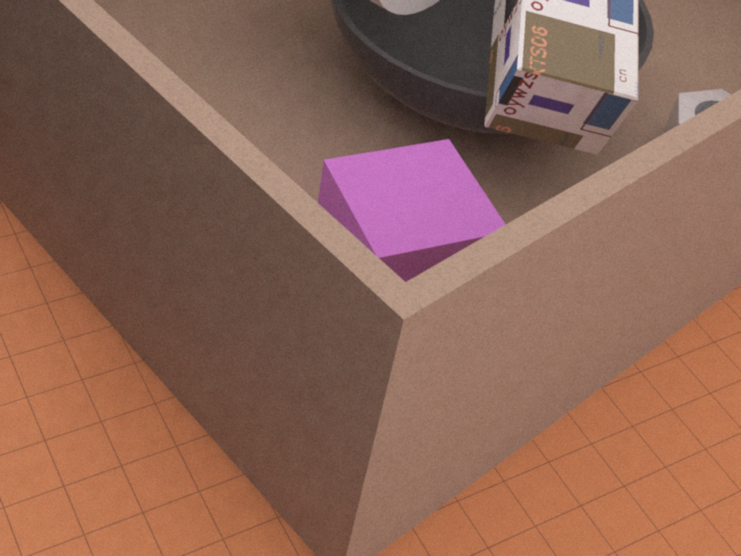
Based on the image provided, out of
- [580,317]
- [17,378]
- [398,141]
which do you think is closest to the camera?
[580,317]

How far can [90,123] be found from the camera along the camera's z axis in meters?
0.325

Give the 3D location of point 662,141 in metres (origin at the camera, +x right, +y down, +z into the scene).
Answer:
(0.079, -0.037, 0.300)

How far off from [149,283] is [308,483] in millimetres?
81

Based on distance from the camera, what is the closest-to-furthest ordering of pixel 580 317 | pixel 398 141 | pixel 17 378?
pixel 580 317 → pixel 17 378 → pixel 398 141

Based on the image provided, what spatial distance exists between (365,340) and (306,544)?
0.105 m

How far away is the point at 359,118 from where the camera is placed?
47.6cm

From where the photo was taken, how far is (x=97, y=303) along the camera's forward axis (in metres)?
0.386

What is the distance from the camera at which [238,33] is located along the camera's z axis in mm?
506

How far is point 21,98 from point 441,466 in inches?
7.05

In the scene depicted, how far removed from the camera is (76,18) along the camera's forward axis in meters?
0.302

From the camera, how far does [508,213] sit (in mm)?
448

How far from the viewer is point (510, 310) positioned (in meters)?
0.284

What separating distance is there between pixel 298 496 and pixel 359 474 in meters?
0.042

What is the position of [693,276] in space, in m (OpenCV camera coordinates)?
(0.113, 0.000, 0.386)

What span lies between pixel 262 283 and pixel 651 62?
1.045 feet

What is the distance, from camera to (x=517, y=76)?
0.388 meters

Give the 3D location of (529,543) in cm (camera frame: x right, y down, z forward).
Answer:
(5.0, 8.4, 34.9)

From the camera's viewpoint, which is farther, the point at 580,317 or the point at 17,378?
the point at 17,378

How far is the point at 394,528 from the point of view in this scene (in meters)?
0.333

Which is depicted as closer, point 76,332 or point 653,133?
point 76,332

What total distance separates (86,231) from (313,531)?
124 mm

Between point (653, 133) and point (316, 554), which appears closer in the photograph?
point (316, 554)
